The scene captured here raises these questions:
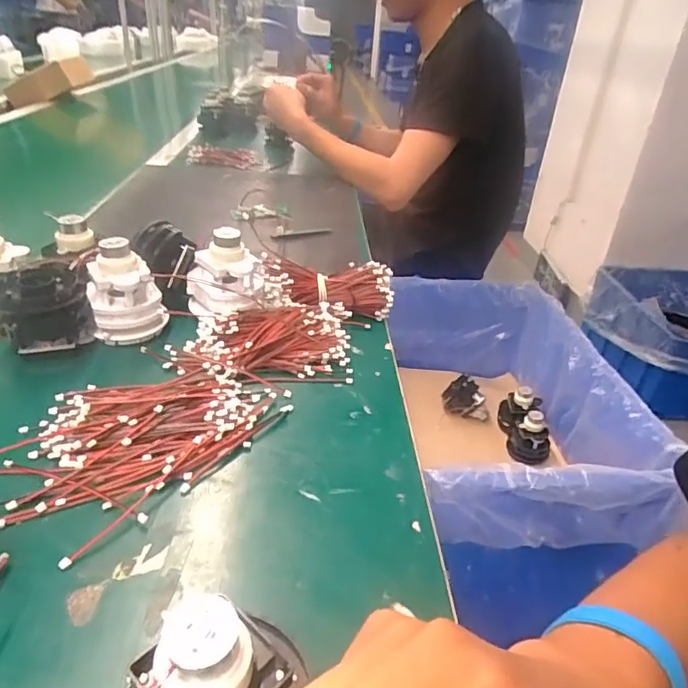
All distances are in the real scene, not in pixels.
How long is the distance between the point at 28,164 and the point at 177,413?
1556 mm

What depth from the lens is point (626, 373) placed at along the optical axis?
1.81 m

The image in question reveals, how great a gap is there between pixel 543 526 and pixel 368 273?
350 mm

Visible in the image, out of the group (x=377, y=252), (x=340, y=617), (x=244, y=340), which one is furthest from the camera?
(x=377, y=252)

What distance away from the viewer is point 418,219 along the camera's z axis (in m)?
1.24

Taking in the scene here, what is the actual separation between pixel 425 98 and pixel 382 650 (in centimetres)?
104.3

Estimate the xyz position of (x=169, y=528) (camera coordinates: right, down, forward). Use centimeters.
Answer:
(-10.1, 10.7, 31.1)

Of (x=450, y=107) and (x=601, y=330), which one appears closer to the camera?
(x=450, y=107)

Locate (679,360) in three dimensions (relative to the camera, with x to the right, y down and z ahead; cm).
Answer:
(101.1, 4.9, 163.6)

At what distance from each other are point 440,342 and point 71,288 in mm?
820

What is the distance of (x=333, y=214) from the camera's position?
89.8 centimetres

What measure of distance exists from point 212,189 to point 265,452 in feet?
2.34

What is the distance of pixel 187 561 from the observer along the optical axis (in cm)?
29.2

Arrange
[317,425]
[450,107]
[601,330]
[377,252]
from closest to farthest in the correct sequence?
[317,425]
[450,107]
[377,252]
[601,330]

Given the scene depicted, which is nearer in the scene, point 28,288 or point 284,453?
point 284,453

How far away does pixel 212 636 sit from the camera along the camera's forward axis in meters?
0.17

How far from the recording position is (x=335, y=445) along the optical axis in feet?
1.25

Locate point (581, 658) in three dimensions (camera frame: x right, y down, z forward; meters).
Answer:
(0.091, 0.121, 0.207)

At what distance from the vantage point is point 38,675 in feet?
0.79

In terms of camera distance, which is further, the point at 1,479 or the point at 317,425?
the point at 317,425

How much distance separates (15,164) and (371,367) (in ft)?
5.07

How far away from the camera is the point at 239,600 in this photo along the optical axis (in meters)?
0.28

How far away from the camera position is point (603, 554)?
2.182 ft
